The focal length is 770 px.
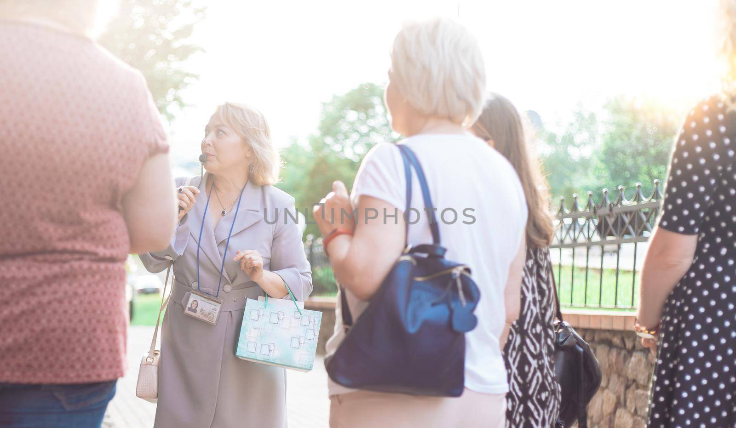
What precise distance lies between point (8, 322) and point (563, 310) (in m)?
5.17

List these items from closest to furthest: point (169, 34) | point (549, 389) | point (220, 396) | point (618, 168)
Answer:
1. point (549, 389)
2. point (220, 396)
3. point (169, 34)
4. point (618, 168)

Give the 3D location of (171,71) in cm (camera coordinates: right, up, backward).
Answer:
(-320, 233, -1251)

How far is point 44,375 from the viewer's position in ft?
5.64

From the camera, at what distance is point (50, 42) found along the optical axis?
175cm

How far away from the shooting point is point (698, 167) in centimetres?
220

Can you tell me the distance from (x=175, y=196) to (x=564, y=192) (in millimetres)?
52547

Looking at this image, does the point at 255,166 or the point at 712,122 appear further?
the point at 255,166

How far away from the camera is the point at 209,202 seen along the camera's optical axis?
3.80m

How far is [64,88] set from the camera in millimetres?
1724

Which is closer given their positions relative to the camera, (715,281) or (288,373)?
(715,281)

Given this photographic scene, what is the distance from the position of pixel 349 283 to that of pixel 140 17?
11163mm

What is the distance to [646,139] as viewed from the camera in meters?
35.7

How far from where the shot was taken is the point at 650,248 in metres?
2.32

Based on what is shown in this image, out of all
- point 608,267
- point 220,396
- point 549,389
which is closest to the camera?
point 549,389

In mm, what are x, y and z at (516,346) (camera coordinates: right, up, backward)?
(541, -484, -2791)

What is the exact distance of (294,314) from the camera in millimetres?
3564

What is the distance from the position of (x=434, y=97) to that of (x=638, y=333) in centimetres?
109

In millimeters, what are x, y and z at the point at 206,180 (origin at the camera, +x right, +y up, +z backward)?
(-819, 168, -3889)

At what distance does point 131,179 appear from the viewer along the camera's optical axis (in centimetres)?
182

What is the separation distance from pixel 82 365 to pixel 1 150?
0.51 meters

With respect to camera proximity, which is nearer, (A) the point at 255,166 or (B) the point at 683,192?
(B) the point at 683,192

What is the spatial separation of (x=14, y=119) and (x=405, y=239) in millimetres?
957
